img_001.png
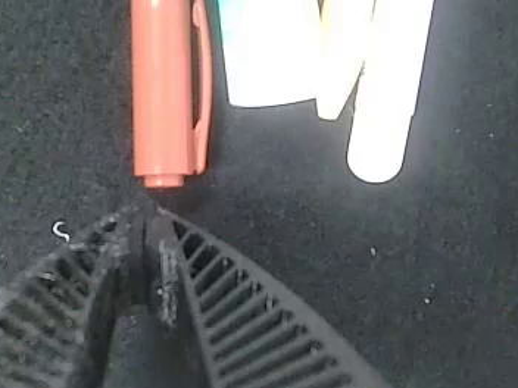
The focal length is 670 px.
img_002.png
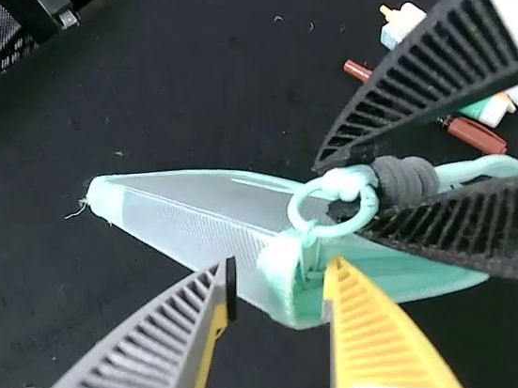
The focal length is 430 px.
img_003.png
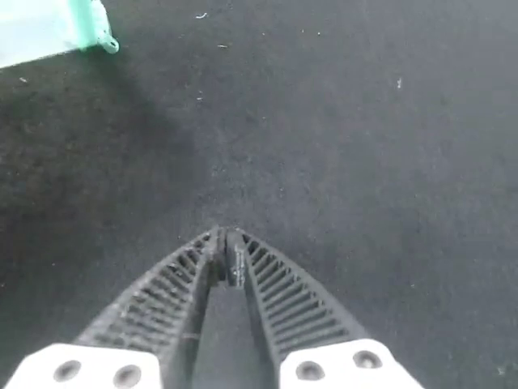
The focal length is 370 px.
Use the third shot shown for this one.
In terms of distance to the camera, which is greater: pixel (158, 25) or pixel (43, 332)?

pixel (158, 25)

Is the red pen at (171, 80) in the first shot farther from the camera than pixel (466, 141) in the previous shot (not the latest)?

nope

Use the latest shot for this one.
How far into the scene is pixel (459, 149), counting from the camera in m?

around 0.227 m

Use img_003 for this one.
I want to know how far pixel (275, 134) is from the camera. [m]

around 0.215 m

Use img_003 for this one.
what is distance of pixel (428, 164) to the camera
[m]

around 0.219 m

